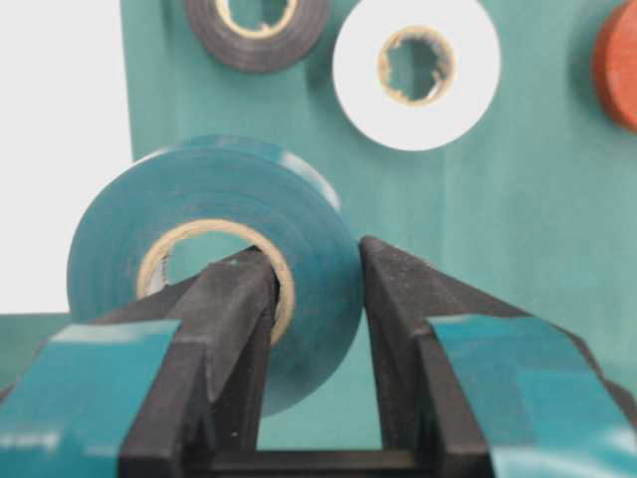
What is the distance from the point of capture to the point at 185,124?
314 millimetres

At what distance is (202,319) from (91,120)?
24.6 cm

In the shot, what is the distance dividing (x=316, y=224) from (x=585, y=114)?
0.227 meters

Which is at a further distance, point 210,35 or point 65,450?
point 210,35

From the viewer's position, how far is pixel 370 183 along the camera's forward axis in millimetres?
320

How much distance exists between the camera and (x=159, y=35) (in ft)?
1.006

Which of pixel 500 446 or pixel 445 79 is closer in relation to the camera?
pixel 500 446

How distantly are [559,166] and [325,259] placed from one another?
216 mm

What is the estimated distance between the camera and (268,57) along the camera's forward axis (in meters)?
0.291

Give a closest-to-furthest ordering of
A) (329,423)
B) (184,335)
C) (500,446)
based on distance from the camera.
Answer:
(500,446) → (184,335) → (329,423)

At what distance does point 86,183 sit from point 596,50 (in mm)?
259

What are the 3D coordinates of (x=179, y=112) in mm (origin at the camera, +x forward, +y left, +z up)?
(313, 64, 60)

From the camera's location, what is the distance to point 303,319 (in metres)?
0.152

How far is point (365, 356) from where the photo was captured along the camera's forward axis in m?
0.336

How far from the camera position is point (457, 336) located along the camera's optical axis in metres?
0.083

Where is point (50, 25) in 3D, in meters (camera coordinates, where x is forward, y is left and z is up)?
(0.304, 0.125, 0.100)

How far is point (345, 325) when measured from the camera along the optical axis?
0.153 metres

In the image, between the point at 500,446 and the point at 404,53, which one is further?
the point at 404,53

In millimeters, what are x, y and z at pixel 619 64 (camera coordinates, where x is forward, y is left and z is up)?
(294, -145, 79)

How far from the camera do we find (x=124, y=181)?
138mm

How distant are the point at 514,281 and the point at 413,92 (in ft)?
0.364

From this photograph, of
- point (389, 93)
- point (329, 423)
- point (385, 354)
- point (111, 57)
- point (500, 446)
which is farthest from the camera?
point (329, 423)

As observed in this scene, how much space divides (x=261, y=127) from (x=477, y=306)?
8.96 inches
